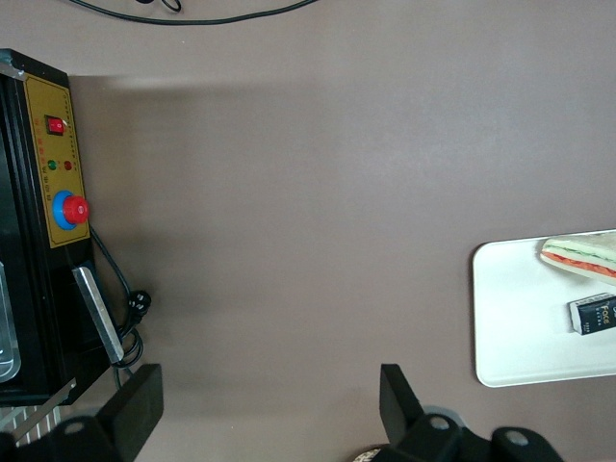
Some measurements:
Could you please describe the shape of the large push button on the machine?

Round

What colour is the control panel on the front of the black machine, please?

The control panel is yellow.

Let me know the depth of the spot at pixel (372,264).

Approximately 24.0 inches.

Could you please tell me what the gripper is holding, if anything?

The gripper does not appear to be holding anything.

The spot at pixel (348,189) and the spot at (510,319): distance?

It's about 13.9 inches.

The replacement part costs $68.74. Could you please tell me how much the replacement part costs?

$68.74

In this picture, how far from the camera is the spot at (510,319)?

Roughly 24.8 inches from the viewpoint.

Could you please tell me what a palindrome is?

A palindrome is a word or phrase that reads the same forwards and backwards.

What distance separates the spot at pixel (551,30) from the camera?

Somewhere near 22.3 inches.

